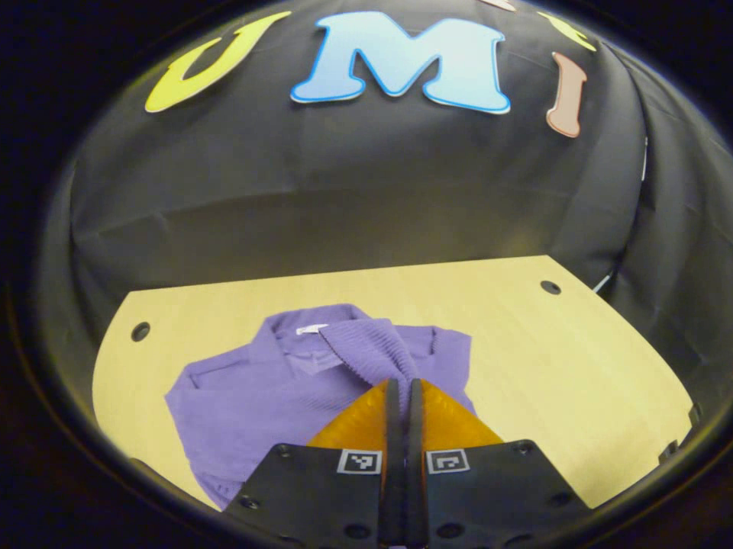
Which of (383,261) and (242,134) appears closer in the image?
(242,134)

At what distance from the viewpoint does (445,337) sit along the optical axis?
0.32m

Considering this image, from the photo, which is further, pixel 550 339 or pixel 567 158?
pixel 567 158

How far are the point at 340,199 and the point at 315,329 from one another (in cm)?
26.0

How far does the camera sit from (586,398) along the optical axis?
0.19 meters

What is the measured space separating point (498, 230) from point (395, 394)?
0.52 meters

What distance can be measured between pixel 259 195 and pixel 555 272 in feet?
2.31

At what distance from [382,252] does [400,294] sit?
0.401ft

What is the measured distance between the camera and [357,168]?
391 millimetres

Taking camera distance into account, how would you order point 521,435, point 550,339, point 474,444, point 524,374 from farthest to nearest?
point 550,339 → point 524,374 → point 521,435 → point 474,444

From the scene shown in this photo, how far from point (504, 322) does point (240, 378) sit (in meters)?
0.42

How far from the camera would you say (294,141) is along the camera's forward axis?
1.102ft

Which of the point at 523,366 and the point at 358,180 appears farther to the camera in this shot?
the point at 358,180

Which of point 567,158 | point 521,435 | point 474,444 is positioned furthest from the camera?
point 567,158

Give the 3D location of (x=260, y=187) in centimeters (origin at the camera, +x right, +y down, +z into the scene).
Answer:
(-19.7, -17.8, 38.9)

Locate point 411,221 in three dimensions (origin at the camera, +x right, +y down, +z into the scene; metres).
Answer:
(0.089, -0.122, 0.474)

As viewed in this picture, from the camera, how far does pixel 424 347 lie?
323 millimetres

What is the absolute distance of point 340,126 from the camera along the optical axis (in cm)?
33.2

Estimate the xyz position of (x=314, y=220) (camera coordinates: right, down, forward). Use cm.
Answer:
(-10.0, -11.5, 44.9)

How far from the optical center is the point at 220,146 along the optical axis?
321 millimetres

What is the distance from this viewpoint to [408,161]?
0.39m

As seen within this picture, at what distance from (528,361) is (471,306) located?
0.16 metres

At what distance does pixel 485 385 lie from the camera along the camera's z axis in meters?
0.26
